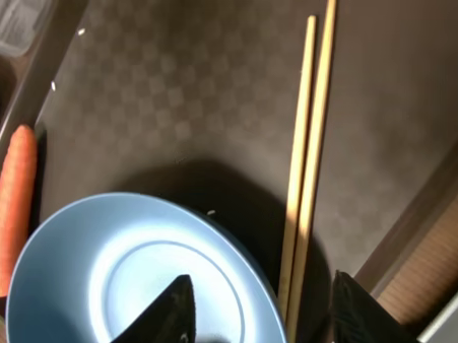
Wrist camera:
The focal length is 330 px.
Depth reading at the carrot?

10.1 inches

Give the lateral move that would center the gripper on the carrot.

left 8.1 inches

